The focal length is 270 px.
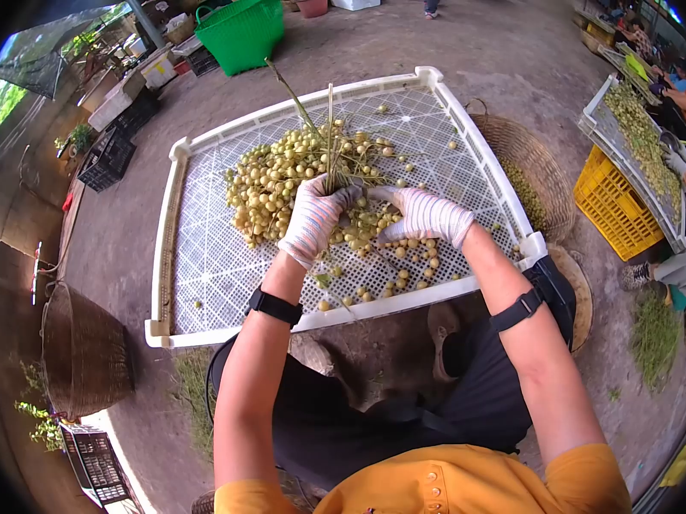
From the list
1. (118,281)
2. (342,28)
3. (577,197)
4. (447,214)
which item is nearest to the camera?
(447,214)

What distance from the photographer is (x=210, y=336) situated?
453 mm

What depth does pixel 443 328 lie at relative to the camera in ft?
2.080

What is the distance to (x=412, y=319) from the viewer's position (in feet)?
2.380

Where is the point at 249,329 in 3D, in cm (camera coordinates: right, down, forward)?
(-10.3, 8.0, 27.1)

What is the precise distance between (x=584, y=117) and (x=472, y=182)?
0.511 m

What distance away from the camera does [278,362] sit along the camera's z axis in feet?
0.942

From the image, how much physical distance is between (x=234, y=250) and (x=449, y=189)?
18.18 inches

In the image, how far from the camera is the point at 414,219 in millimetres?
326

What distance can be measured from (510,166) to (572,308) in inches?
28.59

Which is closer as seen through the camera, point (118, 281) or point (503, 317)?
point (503, 317)

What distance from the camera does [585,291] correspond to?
0.475 metres

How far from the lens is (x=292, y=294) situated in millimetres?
305

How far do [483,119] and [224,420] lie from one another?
98.6cm

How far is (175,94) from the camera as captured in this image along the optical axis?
4.683 ft

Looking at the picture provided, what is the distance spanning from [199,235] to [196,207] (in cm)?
8.7

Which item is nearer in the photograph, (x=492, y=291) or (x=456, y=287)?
(x=492, y=291)

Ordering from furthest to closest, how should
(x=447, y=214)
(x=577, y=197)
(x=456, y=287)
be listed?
(x=577, y=197), (x=456, y=287), (x=447, y=214)

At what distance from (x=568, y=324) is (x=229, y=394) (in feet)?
1.351

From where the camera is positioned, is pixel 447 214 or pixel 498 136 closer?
pixel 447 214

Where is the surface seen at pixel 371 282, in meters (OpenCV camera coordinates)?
(0.049, 0.043, 0.453)

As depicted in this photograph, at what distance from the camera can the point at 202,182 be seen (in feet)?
1.988

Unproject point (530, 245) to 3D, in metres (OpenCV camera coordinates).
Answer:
(0.332, -0.019, 0.383)
